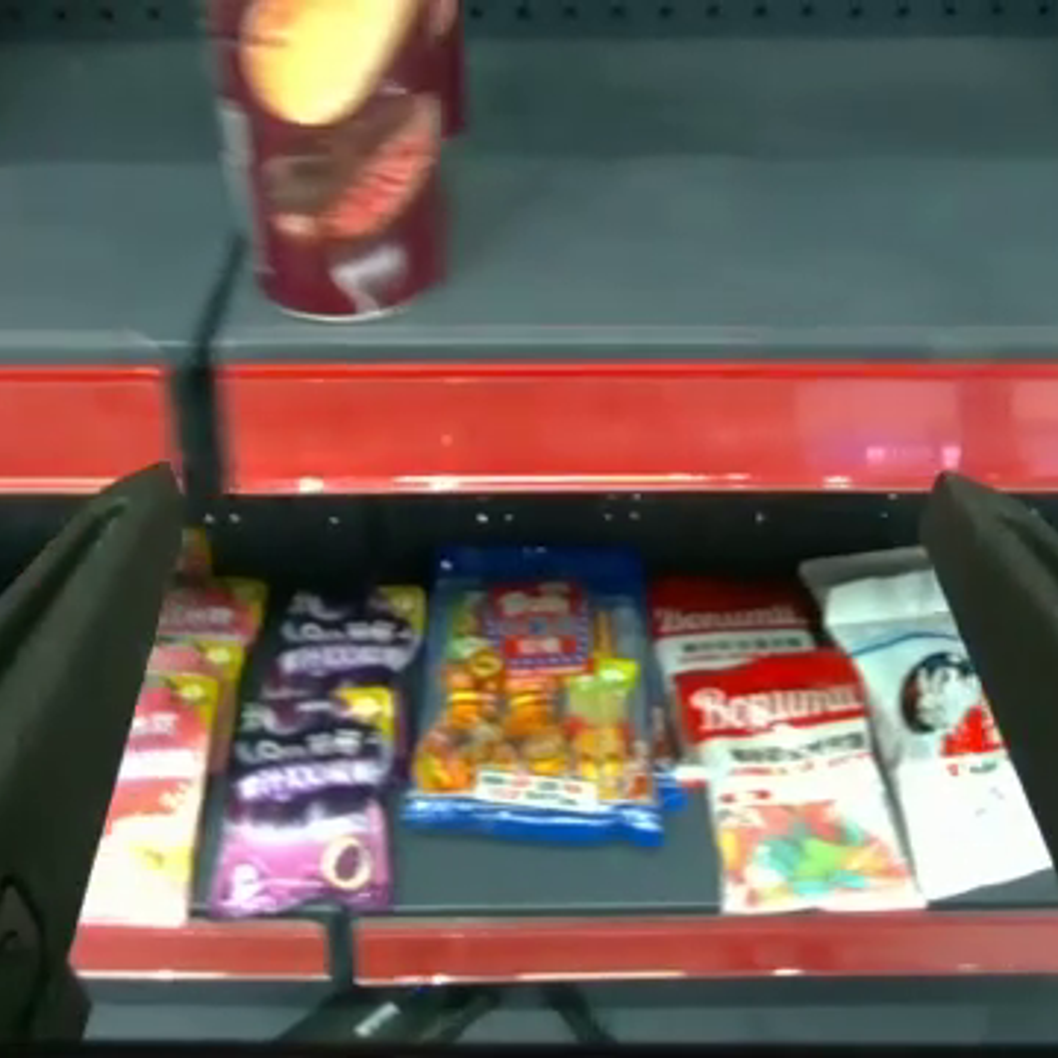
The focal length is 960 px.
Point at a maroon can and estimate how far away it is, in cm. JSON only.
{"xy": [327, 63], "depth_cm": 25.4}
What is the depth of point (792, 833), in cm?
60.7
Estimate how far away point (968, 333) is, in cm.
29.5
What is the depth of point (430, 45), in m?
0.265
